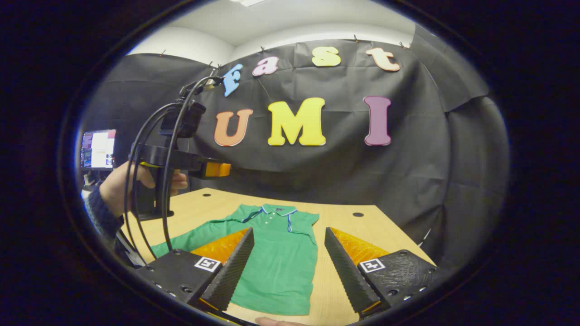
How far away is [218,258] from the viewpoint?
0.076m

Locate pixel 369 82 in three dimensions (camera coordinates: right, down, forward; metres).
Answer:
(0.462, -0.571, 0.622)

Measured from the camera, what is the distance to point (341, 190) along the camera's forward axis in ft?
2.485

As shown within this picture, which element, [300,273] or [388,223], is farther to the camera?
[388,223]

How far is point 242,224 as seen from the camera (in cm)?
48.0

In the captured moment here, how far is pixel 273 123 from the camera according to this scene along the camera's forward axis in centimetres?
84.0

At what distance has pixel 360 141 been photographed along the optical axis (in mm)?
686

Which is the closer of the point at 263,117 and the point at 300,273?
the point at 300,273

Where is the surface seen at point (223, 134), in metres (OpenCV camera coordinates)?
(-0.490, -0.263, 0.936)

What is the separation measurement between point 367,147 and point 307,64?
75.5 centimetres

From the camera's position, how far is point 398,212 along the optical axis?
58.7 centimetres

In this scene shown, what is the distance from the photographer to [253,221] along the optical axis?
520 millimetres

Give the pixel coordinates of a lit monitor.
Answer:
[97,149]

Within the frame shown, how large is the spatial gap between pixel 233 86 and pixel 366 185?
1.285m

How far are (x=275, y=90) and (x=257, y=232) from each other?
917 millimetres

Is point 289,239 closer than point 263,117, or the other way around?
point 289,239

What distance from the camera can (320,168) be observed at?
0.777 meters

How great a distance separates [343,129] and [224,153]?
77.7 centimetres
